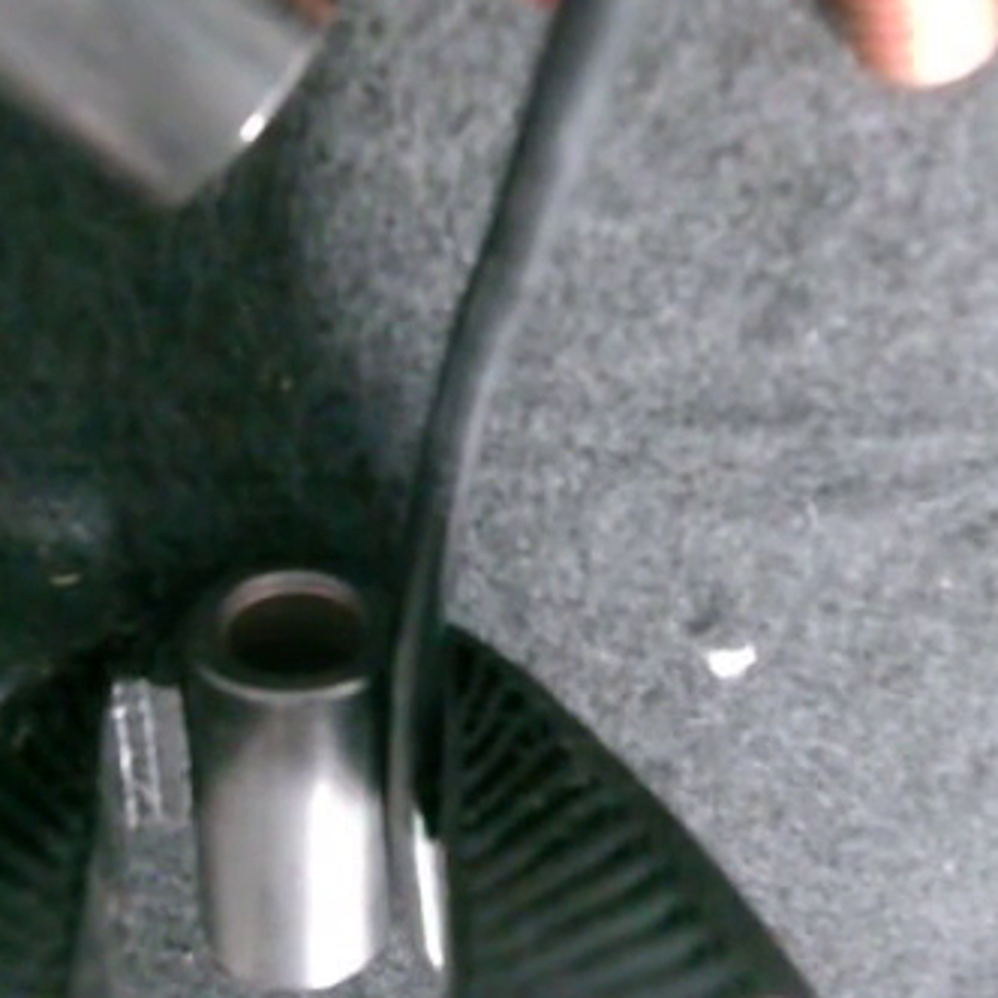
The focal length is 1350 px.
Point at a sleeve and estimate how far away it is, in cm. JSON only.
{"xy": [287, 786], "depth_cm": 11.8}
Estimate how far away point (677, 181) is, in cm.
13.0
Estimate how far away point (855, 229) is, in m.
0.13
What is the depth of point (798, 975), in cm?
8.6
